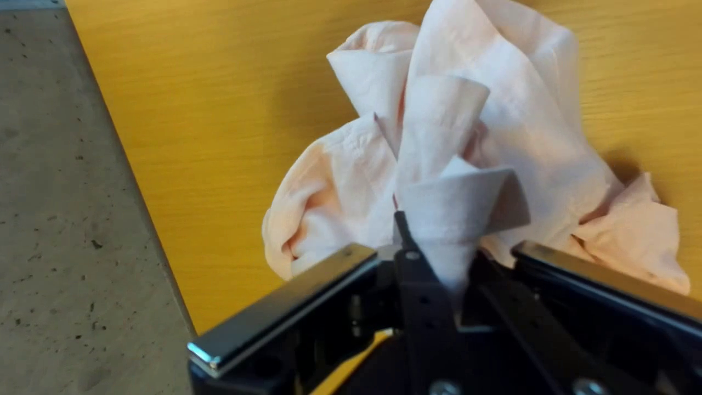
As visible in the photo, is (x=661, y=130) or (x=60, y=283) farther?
(x=60, y=283)

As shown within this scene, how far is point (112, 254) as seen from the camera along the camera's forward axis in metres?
0.358

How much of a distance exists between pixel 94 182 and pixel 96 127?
48mm

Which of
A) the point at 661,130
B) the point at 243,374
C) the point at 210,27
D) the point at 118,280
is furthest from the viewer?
the point at 118,280

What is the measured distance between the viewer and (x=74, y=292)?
1.066 ft

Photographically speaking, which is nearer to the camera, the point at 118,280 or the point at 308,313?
the point at 308,313

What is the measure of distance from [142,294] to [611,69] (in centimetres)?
42.5

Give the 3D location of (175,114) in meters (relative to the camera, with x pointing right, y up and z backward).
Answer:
(-0.149, 0.071, -0.339)

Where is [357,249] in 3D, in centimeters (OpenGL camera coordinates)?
(0.2, -1.7, -13.2)

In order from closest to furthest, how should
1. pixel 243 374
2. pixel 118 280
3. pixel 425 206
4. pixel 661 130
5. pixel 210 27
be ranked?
pixel 243 374, pixel 425 206, pixel 661 130, pixel 210 27, pixel 118 280

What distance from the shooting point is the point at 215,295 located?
0.418m

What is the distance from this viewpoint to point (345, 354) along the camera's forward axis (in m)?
0.120

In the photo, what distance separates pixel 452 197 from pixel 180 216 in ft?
1.045

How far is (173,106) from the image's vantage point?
33.6 cm

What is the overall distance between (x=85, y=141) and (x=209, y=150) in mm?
101

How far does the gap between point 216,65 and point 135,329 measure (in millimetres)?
255

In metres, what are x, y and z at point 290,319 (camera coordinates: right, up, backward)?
(-0.015, -0.029, -0.097)

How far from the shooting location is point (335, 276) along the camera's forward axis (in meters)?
0.115

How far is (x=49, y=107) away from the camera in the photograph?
1.022 ft

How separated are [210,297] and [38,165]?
19.4 cm

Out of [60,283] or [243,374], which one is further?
[60,283]

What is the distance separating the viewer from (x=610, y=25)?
0.244 meters

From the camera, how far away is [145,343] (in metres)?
0.388
